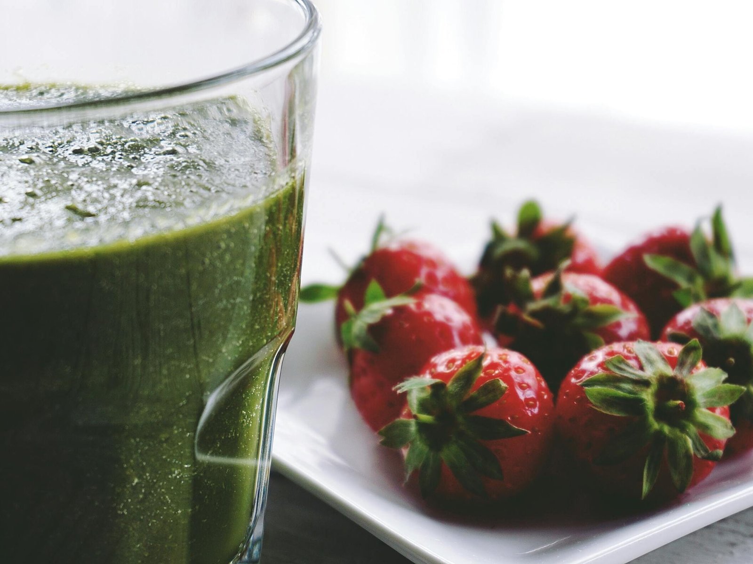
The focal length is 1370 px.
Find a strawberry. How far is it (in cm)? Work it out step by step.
Location: (646, 417)
Edges: (556, 412), (729, 419)
Size in pixels = sqrt((729 - 556)^2 + (419 - 412)^2) = 173 px
True size ≈ 3.4 cm
Distance from the camera = focal length * true size / size in pixels = 1370 * 3.4 / 173 = 26.9 cm
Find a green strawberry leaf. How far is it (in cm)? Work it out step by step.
Location: (617, 383)
Edges: (580, 382), (650, 385)
Size in pixels = sqrt((650 - 580)^2 + (385 - 382)^2) = 70 px
True size ≈ 1.4 cm
Distance from the camera = focal length * true size / size in pixels = 1370 * 1.4 / 70 = 27.4 cm
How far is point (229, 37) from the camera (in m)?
0.282
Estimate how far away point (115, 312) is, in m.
0.229
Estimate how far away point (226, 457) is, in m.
0.260
